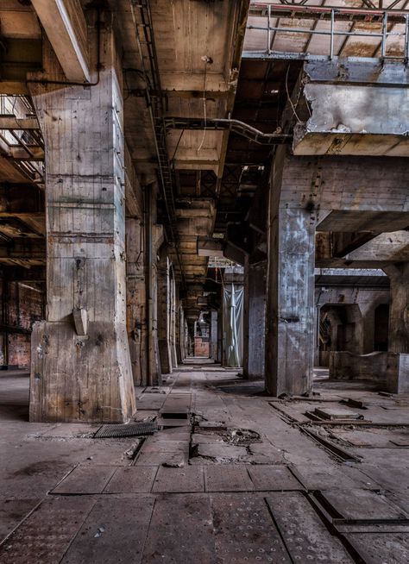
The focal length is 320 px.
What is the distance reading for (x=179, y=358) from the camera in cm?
2114

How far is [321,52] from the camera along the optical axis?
268 inches

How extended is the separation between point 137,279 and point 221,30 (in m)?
5.87

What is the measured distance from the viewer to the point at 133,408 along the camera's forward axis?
5020mm

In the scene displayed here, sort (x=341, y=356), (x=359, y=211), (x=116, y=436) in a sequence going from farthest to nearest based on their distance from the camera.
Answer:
1. (x=341, y=356)
2. (x=359, y=211)
3. (x=116, y=436)

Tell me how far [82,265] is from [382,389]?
337 inches

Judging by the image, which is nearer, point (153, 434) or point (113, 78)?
point (153, 434)

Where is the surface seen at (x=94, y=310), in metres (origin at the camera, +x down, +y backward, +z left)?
(0.41, -4.69, 1.60)

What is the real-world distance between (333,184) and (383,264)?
22.0ft

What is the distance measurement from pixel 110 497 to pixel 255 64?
7.41 meters

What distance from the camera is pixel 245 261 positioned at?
12047 millimetres

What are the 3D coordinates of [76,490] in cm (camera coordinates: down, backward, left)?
(162, -251, 100)

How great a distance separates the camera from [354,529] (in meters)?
2.06

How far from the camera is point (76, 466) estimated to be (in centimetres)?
298

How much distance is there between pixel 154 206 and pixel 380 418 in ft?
25.9

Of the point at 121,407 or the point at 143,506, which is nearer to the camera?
the point at 143,506

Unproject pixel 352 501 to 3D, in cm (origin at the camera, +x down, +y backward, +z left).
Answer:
(164, -240, -110)

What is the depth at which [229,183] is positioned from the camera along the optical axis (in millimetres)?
10305

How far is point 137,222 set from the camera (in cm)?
905

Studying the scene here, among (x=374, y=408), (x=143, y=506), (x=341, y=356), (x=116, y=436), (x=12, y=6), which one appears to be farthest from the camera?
(x=341, y=356)

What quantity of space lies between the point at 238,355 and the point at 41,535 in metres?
16.1

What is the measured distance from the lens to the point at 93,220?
4.81 metres

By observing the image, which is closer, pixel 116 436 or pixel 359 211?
pixel 116 436
